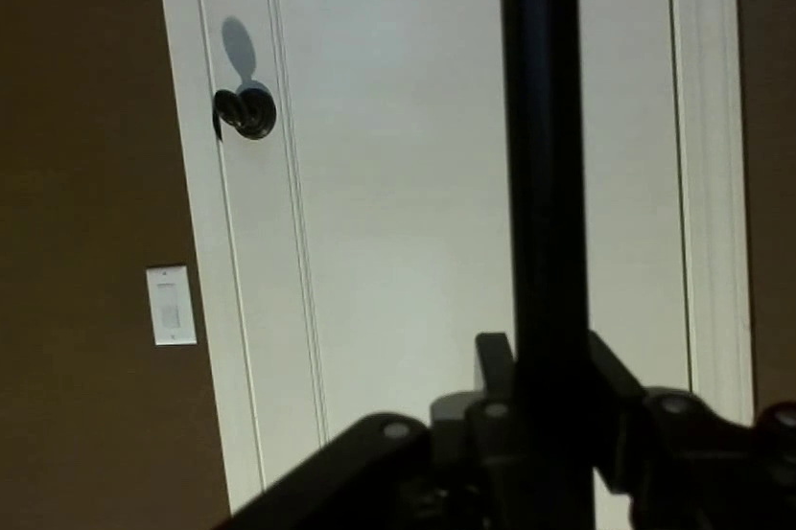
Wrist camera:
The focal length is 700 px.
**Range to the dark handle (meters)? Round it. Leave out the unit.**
0.94

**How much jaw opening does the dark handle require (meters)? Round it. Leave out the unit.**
0.08

